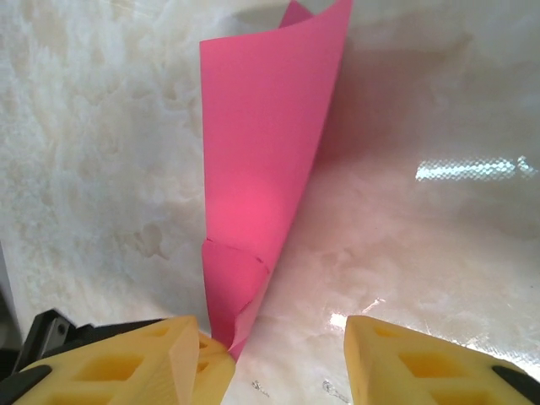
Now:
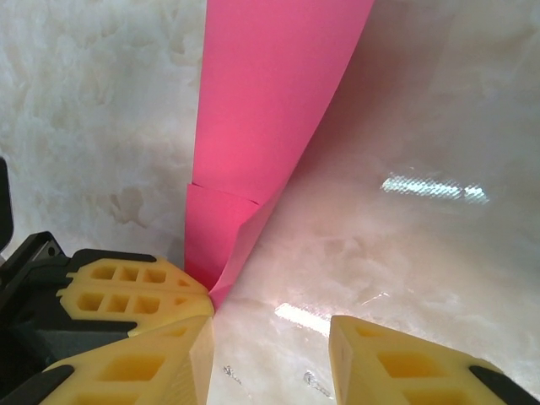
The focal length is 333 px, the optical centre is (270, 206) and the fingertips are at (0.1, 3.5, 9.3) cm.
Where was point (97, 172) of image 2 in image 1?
[120, 213]
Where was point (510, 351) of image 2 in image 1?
[503, 344]
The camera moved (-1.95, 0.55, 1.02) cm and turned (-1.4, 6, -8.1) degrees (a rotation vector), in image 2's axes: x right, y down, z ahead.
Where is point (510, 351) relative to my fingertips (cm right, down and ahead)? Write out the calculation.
Same point in image 1: (503, 344)
Lens distortion: small
With the camera's turn undone = (503, 344) rotated by (1.4, -6, 8.1) degrees = (433, 353)
Shift in x = 433 - 510 = -77 px
Pixels from centre = 433 - 270 = 163 px
Depth = (focal length * move right - pixels from centre * move ahead) / shift = (333 * (-1.95) - 163 * 1.02) / (-77) = (-649.35 - 166.26) / (-77) = -815.61 / (-77) = 10.6 cm
Right of the camera = (x - centre x) * depth / focal length = (510 - 270) * 10.6 / 333 = 7.6 cm
Down from the camera = (y - centre y) * depth / focal length = (351 - 206) * 10.6 / 333 = 4.6 cm
From the fingertips = (right, down, depth) - fingertips = (7.6, 4.6, 10.6) - (0.1, 3.5, 9.3) = (7.5, 1.1, 1.3) cm
Between the fingers? no
